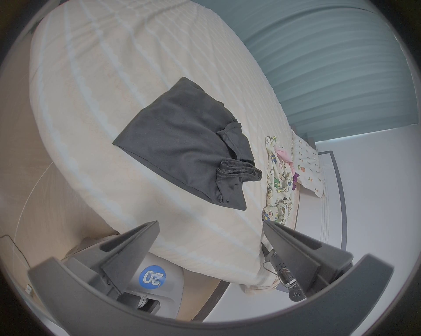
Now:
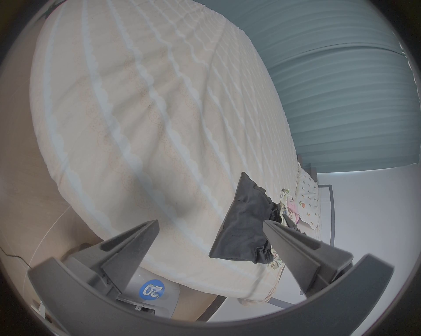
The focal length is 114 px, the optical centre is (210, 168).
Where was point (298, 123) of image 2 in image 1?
[285, 90]
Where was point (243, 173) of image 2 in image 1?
[183, 78]
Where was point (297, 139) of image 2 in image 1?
[287, 107]
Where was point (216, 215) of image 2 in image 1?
[134, 99]
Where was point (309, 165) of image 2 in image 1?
[305, 135]
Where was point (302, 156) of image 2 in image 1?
[296, 127]
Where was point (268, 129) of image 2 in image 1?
[232, 69]
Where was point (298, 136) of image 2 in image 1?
[288, 104]
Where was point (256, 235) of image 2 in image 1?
[214, 152]
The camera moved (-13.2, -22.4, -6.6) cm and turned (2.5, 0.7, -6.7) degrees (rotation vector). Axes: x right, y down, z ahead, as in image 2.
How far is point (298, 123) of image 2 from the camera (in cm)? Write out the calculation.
In image 1: (285, 90)
Lens distortion: too large to triangulate
Estimated depth ≈ 120.3 cm
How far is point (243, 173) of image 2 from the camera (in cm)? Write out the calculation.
In image 1: (183, 78)
Lens distortion: too large to triangulate
Estimated depth ≈ 29.6 cm
